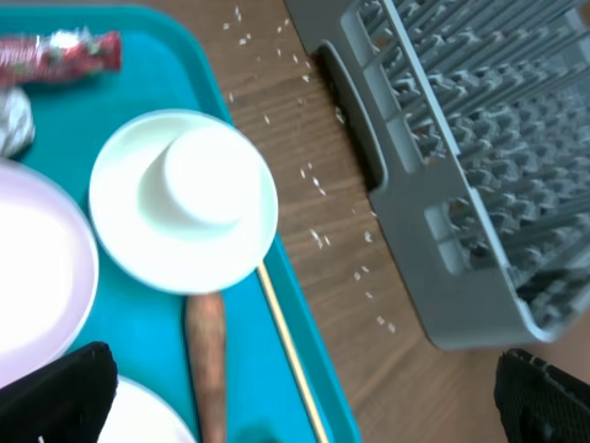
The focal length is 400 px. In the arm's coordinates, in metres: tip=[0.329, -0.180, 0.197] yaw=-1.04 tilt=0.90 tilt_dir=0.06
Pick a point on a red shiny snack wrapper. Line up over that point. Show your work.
Red shiny snack wrapper: pixel (1, 62)
Spot straight below the gripper: (152, 355)
Offset right in the image ≈ -0.109 m
Offset up in the image ≈ 0.158 m
Image right, in the arm's axes = (cos(yaw), sin(yaw)) = (cos(-1.04), sin(-1.04)) = (0.506, -0.862)
Image up, in the arm's axes = (-sin(yaw), cos(yaw)) = (0.862, 0.506)
Move = offset right · image right + offset up · image up = -0.109 · (0.506, -0.862) + 0.158 · (0.862, 0.506) = (0.081, 0.174) m
Goal = tip + move = (0.329, -0.180) + (0.081, 0.174) = (0.410, -0.006) m
Length of the move = √(0.081² + 0.174²) = 0.192 m
Lined up to begin with (within 0.02 m)? 0.192 ≥ 0.02, so no
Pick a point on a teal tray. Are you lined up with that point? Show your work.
Teal tray: pixel (165, 79)
Spot straight below the gripper: (152, 355)
Offset right in the image ≈ -0.017 m (measured parallel to the ground, though from here the point appears right of the landing spot)
Offset up in the image ≈ 0.207 m
Image right, in the arm's axes = (cos(yaw), sin(yaw)) = (cos(-1.04), sin(-1.04)) = (0.506, -0.862)
Image up, in the arm's axes = (-sin(yaw), cos(yaw)) = (0.862, 0.506)
Move = offset right · image right + offset up · image up = -0.017 · (0.506, -0.862) + 0.207 · (0.862, 0.506) = (0.170, 0.119) m
Goal = tip + move = (0.329, -0.180) + (0.170, 0.119) = (0.499, -0.061) m
Length of the move = √(0.170² + 0.119²) = 0.208 m
Lined up (within 0.02 m)? 0.208 ≥ 0.02, so no
